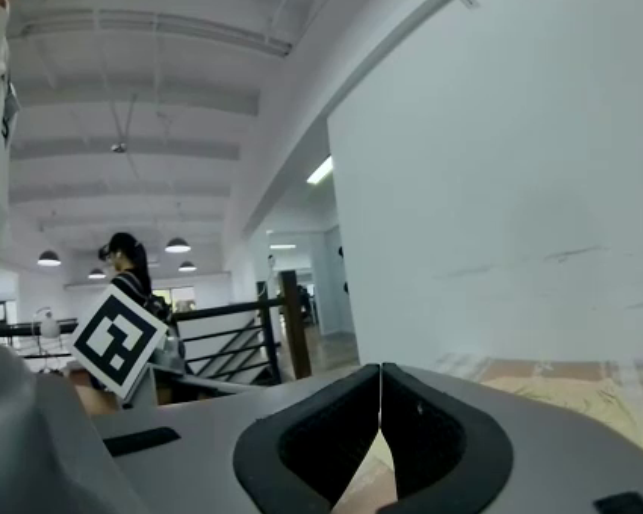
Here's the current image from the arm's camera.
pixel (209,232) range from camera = 553.5 cm.
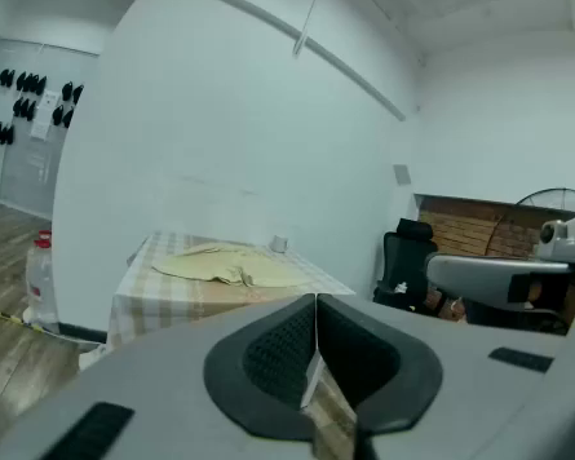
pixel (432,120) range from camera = 137.6 cm.
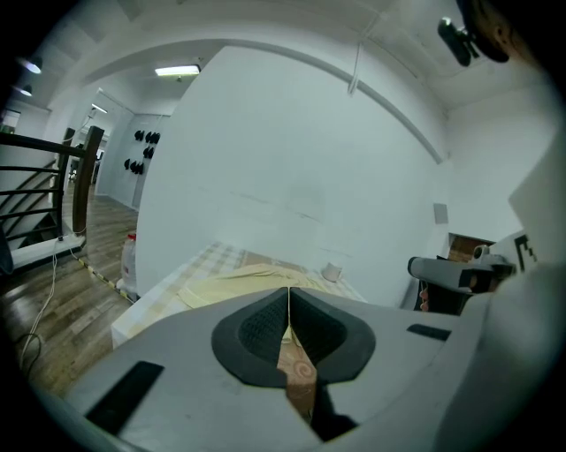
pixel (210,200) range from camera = 64.4 cm.
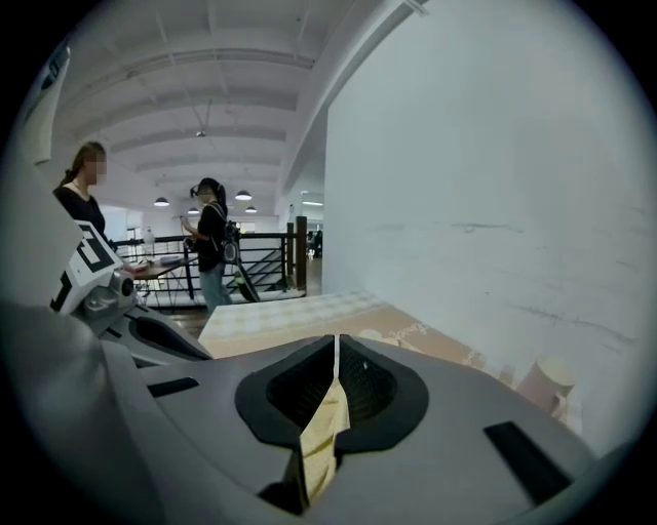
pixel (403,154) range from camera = 44.0 cm.
